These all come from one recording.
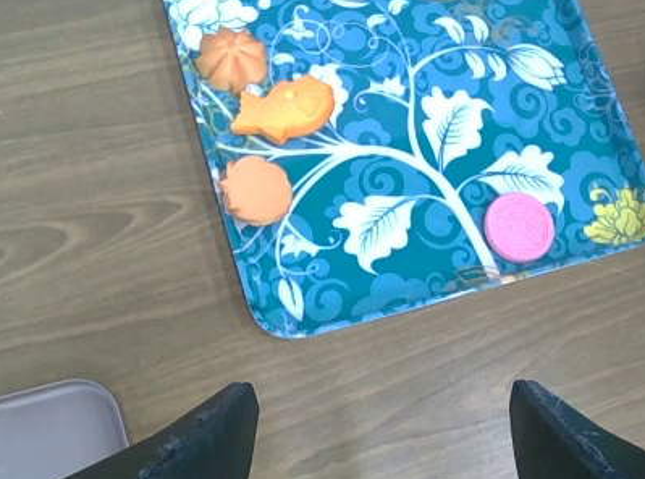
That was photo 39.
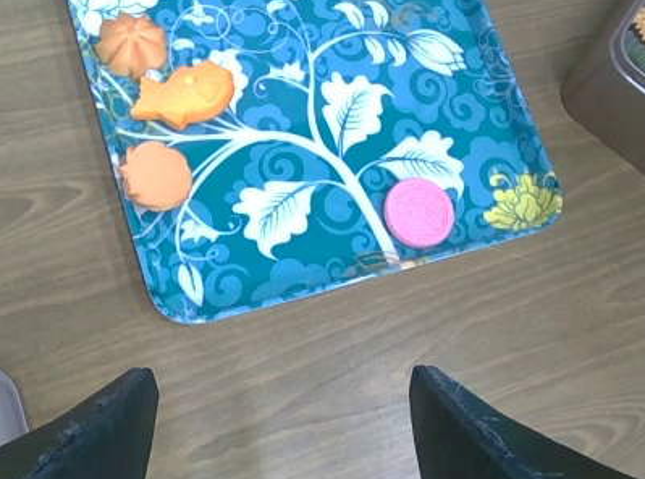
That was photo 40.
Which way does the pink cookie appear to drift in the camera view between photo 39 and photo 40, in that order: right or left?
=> Left.
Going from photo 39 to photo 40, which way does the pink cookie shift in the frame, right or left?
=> Left.
